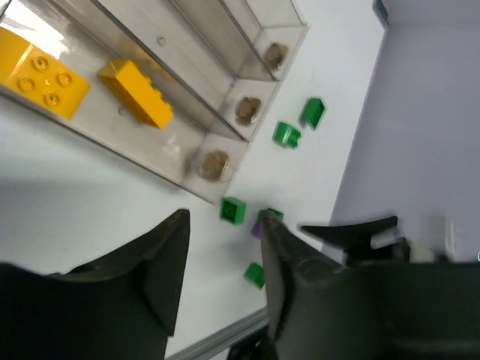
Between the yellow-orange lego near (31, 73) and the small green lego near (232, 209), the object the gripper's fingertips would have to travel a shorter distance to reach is the yellow-orange lego.
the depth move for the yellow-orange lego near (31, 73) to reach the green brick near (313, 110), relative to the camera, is farther
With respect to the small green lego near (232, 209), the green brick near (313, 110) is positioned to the right in the frame.
